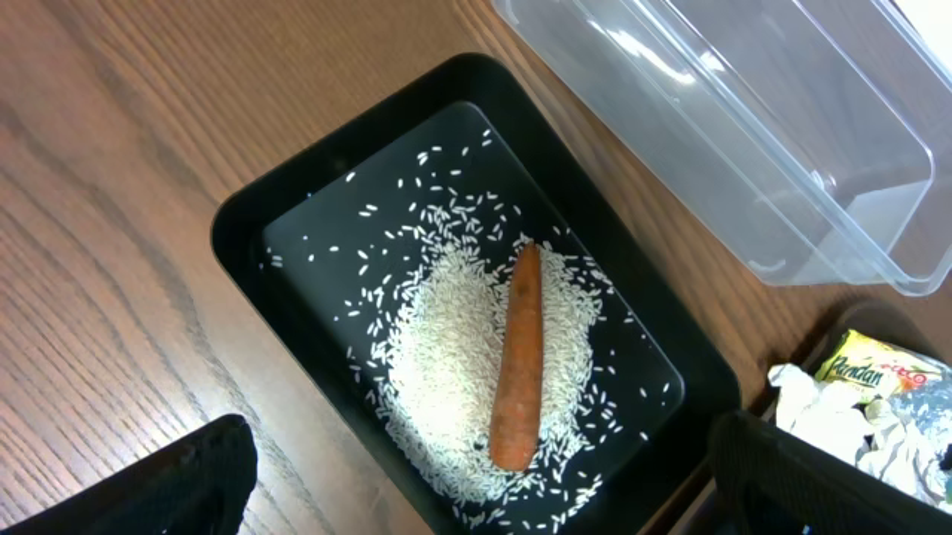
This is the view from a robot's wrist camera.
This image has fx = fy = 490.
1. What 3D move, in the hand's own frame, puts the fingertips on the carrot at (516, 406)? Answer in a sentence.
You'd move 2.1cm to the right, 11.2cm down and 13.3cm forward.
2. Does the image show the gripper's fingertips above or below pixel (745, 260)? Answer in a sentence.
In the image, the gripper's fingertips are below pixel (745, 260).
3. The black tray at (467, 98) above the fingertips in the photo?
Yes.
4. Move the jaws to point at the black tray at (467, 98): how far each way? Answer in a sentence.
It needs 0.7cm to the left and 3.4cm up.
